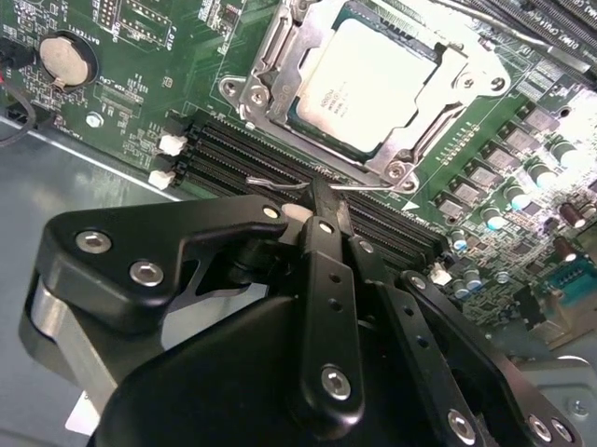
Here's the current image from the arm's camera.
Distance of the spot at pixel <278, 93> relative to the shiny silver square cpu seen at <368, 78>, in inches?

approx 1.5 inches

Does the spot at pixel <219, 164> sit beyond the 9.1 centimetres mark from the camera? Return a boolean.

True

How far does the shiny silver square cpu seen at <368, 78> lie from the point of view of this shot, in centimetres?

The camera is 14.5 centimetres from the shiny silver square cpu seen at <368, 78>.

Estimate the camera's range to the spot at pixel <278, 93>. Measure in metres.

The camera is 0.153 metres from the spot at pixel <278, 93>.

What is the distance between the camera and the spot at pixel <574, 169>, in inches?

That's 6.6 inches.

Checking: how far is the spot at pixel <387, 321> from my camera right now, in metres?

That's 0.089 metres.

